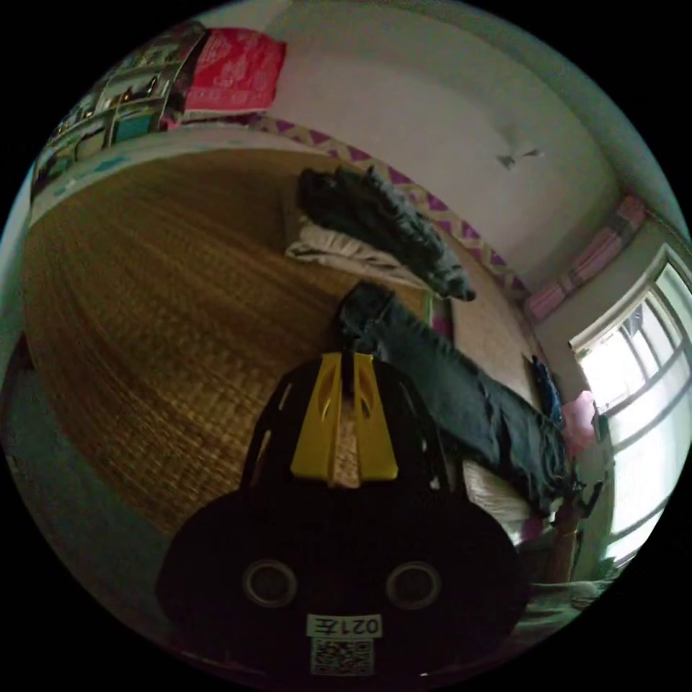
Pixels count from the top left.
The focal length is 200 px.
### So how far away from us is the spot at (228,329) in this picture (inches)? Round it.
The camera is 8 in from the spot at (228,329).

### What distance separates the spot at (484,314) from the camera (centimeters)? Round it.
The camera is 80 cm from the spot at (484,314).

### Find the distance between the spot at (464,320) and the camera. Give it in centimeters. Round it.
Its depth is about 60 cm.

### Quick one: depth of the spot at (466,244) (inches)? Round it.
It's 72 in away.

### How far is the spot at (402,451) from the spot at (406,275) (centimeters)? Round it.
roughly 47 cm

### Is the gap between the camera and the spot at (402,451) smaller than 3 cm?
No.

